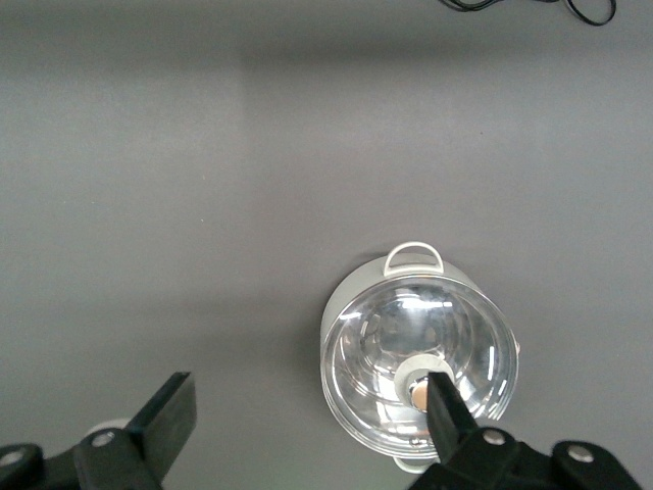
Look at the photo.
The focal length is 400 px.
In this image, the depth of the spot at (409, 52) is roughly 54.3 cm.
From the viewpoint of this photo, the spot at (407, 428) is 51.8 cm away.
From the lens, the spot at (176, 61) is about 54.7 cm away.
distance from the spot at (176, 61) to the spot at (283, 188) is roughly 22.9 cm
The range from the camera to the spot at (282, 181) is 57.0 cm.
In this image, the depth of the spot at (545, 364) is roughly 61.3 cm.
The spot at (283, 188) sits 57.2 cm from the camera.
